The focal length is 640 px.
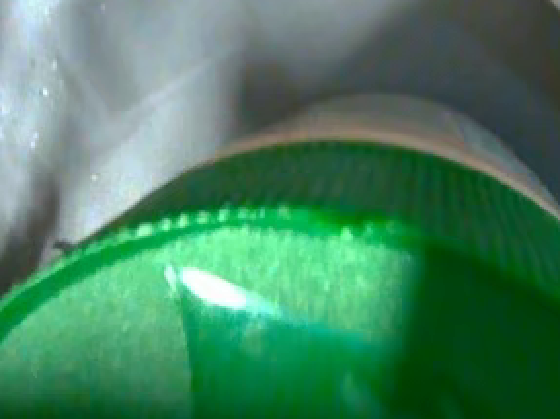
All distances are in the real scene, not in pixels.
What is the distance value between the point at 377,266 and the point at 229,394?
1.7 centimetres

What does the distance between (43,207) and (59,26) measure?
37 mm

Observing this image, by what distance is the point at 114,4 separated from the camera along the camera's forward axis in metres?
0.125

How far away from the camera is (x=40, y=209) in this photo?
0.138 m

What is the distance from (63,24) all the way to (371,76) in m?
0.060

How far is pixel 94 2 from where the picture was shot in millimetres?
125

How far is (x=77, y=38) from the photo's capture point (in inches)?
5.01

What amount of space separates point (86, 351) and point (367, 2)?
0.278ft

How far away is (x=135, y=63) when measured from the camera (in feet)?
0.418

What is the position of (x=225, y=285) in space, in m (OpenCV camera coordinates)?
(-0.004, 0.006, 0.053)

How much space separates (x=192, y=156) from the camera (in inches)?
5.11

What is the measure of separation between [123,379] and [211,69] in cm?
8.1

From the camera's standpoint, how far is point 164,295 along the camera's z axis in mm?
54

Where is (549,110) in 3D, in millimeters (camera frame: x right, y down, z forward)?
(50, -19, 113)

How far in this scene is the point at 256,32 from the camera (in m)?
0.121

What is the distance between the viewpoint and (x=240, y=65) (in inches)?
4.87

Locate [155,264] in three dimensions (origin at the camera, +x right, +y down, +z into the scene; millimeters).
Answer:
(-10, 5, 54)

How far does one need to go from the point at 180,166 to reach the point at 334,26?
0.041 m
